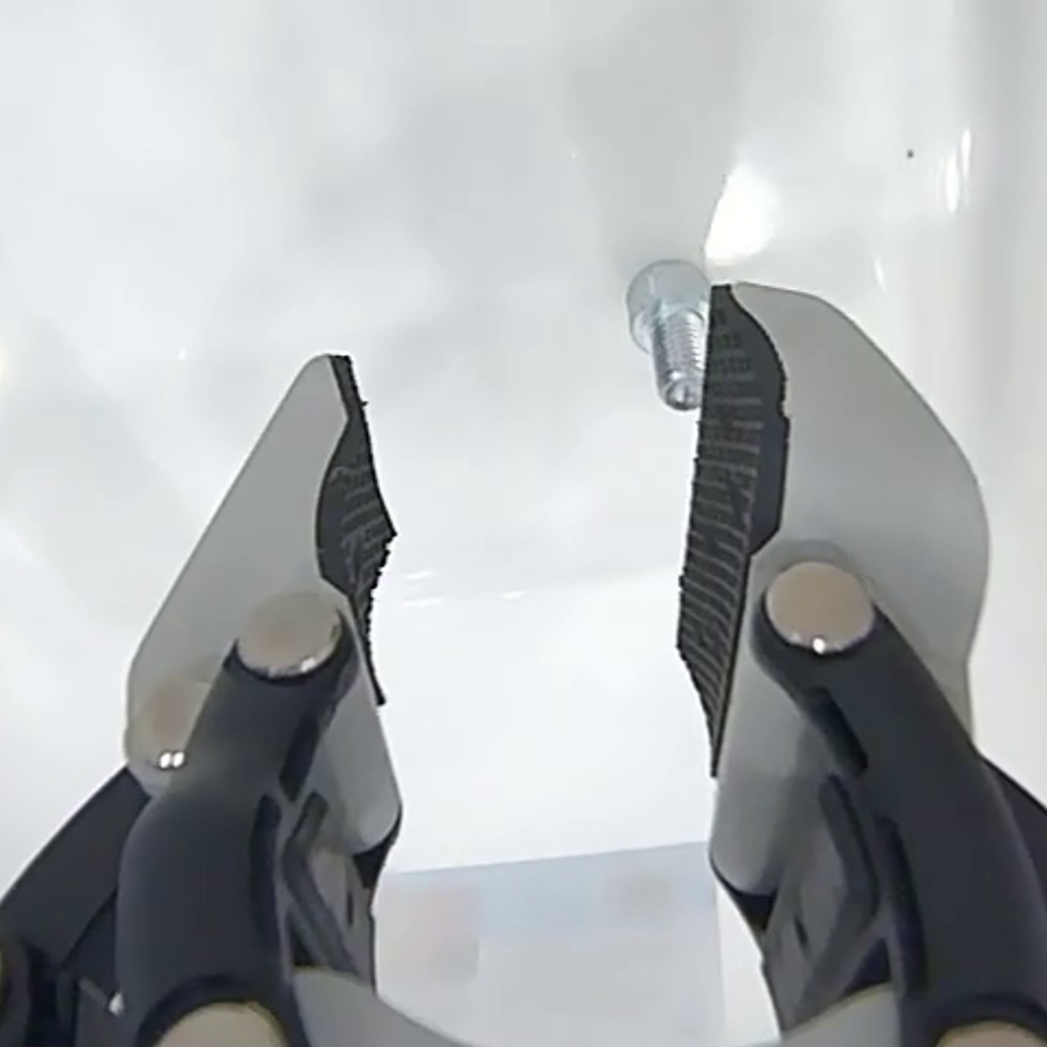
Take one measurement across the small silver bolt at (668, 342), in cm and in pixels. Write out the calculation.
Physical size ≈ 2.1 cm
Edges: (668, 260), (668, 406)
Apparent size = 406 - 260 = 146 px
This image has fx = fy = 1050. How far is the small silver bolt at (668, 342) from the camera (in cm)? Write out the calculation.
Depth = focal length * physical size / apparent size = 1050 * 2.1 / 146 = 15.1 cm
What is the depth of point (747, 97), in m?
0.131
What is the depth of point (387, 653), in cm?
21.4
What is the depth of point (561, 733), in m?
0.237
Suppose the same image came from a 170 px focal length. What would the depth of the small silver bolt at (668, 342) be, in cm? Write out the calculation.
Depth = focal length * physical size / apparent size = 170 * 2.1 / 146 = 2.4 cm
